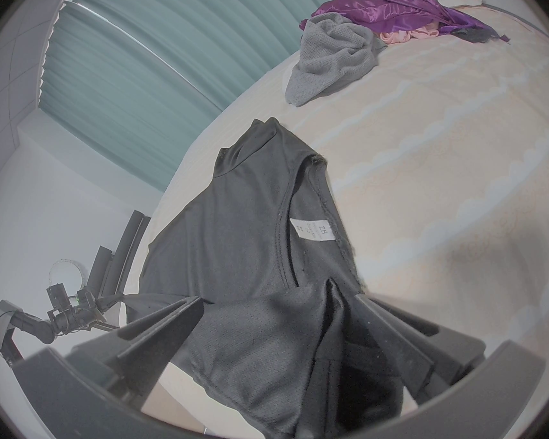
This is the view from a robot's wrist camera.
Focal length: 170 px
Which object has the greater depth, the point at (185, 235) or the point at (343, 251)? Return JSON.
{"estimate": "point at (185, 235)"}
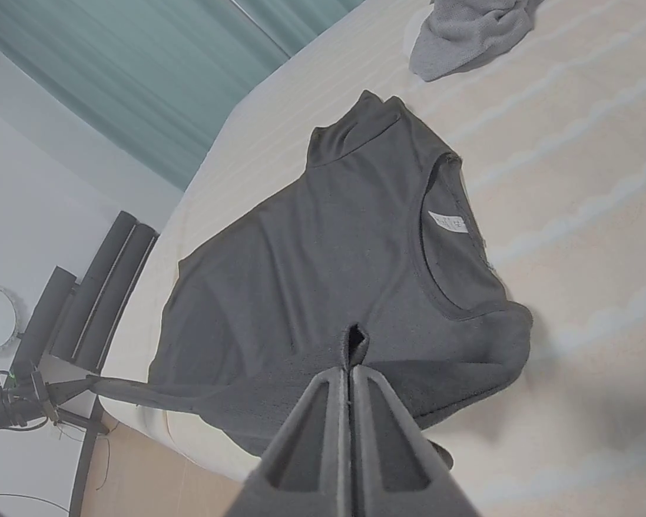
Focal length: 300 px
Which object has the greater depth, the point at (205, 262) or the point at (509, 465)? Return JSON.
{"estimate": "point at (205, 262)"}
